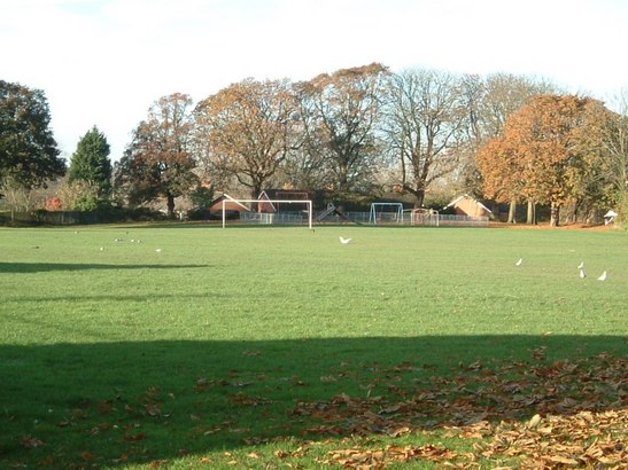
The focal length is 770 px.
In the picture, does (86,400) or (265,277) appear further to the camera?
(265,277)

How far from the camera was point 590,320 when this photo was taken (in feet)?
50.8

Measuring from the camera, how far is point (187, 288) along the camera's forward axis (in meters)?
19.8

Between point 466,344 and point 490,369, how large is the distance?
216 centimetres

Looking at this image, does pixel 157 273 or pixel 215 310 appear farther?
pixel 157 273

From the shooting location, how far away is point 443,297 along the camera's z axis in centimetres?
1898

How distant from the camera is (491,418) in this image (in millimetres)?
7119

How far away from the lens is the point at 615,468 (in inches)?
214

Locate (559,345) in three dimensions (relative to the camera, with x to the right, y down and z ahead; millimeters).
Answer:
(3877, 1749, 12225)

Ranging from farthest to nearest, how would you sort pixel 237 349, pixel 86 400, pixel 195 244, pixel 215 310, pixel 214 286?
1. pixel 195 244
2. pixel 214 286
3. pixel 215 310
4. pixel 237 349
5. pixel 86 400

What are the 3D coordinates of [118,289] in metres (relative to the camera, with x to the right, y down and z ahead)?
(-4.80, 1.34, 19.00)

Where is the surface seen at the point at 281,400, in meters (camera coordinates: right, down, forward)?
(-0.34, 1.76, 8.19)

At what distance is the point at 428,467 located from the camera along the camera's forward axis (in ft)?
18.8

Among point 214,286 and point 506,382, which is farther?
point 214,286

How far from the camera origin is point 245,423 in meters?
7.22

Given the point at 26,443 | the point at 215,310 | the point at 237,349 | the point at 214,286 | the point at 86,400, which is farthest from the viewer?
the point at 214,286

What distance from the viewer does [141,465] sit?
587cm

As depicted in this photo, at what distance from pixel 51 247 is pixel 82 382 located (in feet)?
102

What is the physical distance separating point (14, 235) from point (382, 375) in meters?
47.7

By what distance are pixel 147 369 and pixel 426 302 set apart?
950 centimetres

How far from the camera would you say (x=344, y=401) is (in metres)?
8.01

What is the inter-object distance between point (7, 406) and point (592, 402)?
18.9 ft

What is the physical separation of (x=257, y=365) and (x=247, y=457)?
13.6ft
